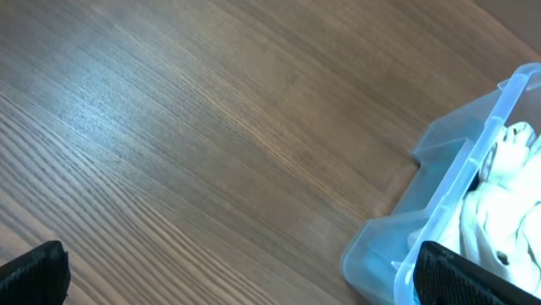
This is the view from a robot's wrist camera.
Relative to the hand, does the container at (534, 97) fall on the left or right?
right
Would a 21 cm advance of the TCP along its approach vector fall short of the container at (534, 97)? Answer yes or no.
Yes
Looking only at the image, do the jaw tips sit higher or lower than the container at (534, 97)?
Lower
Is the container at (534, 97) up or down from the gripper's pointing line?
Down
